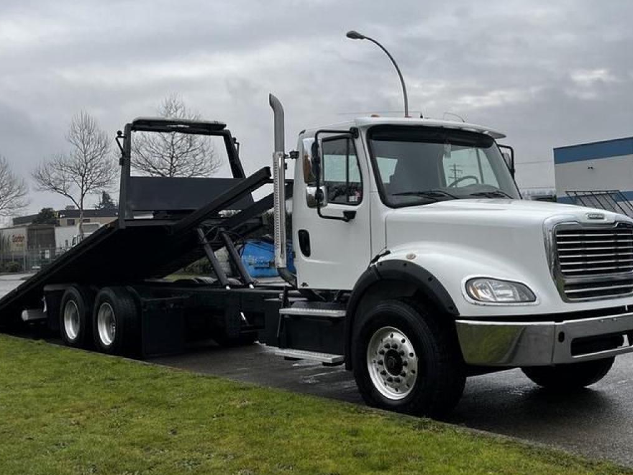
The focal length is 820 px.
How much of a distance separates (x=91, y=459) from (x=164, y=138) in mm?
22682

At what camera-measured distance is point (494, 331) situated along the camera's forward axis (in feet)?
19.5

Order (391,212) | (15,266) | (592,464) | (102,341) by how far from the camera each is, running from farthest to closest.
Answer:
(15,266) → (102,341) → (391,212) → (592,464)

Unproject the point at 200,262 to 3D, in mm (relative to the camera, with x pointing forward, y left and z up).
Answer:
(11922, 1684, -357)

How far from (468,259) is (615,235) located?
1316mm

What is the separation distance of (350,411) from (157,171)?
2625 cm

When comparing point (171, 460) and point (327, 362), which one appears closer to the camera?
point (171, 460)

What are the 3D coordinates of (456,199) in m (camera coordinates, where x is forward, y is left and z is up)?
(7.14, -1.22, 0.33)

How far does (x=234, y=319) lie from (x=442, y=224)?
155 inches

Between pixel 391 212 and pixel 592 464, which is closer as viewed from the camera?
pixel 592 464

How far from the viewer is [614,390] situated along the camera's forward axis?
25.5 ft

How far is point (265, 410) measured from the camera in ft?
21.3

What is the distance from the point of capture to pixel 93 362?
9.47 m

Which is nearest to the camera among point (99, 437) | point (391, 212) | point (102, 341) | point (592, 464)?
point (592, 464)

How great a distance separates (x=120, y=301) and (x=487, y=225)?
5.92 meters

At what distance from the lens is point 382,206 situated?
7.06m

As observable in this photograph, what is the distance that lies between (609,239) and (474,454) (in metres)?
2.41

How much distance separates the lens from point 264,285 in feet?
33.1

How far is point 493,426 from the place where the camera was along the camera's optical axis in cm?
659

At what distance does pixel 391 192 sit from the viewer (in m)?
7.12

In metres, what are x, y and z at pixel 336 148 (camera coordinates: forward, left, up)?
(7.42, -0.18, 0.81)

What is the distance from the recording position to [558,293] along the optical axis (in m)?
6.12

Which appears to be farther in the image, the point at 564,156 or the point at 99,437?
the point at 564,156
